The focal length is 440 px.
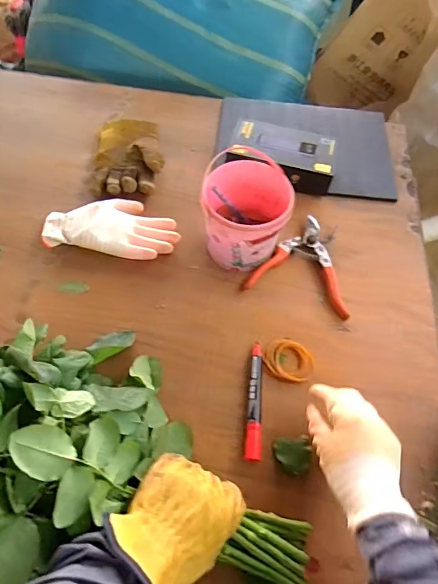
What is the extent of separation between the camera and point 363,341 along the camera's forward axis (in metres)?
0.644

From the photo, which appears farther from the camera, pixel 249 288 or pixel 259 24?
pixel 259 24

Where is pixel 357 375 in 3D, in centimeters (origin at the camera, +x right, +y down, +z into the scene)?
(19.1, 11.4, 61.6)

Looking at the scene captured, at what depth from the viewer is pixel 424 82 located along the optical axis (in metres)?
1.085

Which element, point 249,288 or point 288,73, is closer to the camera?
point 249,288

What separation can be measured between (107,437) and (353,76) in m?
1.220

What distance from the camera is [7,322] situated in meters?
0.605

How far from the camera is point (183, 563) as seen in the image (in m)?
0.408

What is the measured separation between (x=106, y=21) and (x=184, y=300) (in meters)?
0.811

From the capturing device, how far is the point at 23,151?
836 millimetres

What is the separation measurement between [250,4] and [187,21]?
0.159 metres

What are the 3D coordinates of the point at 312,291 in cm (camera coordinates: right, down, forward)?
(14.4, -0.2, 67.9)

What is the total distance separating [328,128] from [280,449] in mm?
603

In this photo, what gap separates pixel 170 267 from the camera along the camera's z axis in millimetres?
693

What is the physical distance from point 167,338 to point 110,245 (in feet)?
0.581

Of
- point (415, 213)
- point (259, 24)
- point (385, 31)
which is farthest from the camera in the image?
point (385, 31)

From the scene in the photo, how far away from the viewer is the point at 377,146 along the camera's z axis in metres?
0.827

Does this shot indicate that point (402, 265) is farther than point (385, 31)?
No

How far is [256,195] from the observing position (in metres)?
0.691

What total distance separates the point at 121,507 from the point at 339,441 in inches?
9.14

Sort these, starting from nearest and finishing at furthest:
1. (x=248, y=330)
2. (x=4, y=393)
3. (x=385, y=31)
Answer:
(x=4, y=393), (x=248, y=330), (x=385, y=31)

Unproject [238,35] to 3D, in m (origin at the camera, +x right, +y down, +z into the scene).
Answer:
(0.048, -0.638, 1.045)

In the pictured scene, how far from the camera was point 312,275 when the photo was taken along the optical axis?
689 millimetres
